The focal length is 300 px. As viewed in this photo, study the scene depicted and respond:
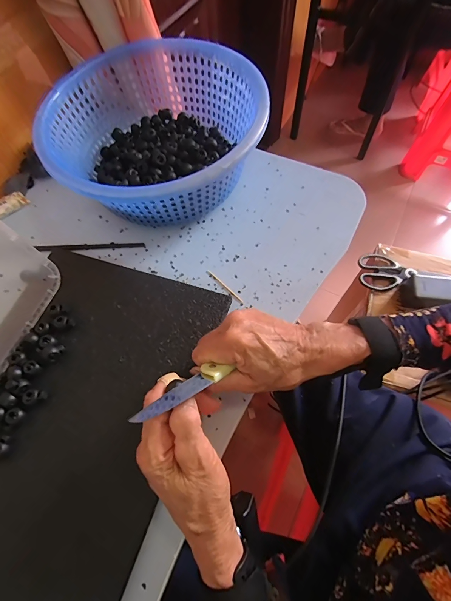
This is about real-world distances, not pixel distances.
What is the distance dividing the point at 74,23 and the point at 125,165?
0.199m

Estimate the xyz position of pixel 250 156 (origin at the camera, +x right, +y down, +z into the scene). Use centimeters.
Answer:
(3.7, -21.2, 44.4)

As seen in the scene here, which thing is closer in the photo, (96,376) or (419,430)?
(96,376)

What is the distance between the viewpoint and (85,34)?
16.40 inches

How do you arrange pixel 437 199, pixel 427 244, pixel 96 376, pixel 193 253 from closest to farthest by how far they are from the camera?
pixel 96 376, pixel 193 253, pixel 437 199, pixel 427 244

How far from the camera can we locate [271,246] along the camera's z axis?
0.386 metres

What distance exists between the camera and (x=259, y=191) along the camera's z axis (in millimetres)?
427

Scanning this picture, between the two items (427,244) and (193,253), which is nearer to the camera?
(193,253)

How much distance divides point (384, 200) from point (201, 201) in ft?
4.170

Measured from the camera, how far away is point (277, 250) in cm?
38.2

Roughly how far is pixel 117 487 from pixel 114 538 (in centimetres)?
3.6

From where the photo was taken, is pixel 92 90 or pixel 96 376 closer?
pixel 96 376

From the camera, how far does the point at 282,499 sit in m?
0.793

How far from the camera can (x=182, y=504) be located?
21.8 cm

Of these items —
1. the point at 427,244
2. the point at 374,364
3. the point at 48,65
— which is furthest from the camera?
the point at 427,244

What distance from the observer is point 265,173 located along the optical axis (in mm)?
444

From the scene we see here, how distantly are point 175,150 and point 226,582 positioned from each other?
450 millimetres

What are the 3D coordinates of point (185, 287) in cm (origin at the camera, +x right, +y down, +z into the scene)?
(-4.8, -1.5, 36.0)

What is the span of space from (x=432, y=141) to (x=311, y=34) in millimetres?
695

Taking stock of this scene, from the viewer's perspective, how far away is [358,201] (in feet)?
1.350

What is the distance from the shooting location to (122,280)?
36.7 centimetres

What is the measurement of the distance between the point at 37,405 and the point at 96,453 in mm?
79

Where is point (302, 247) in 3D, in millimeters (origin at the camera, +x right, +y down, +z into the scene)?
(98, -68, 384)
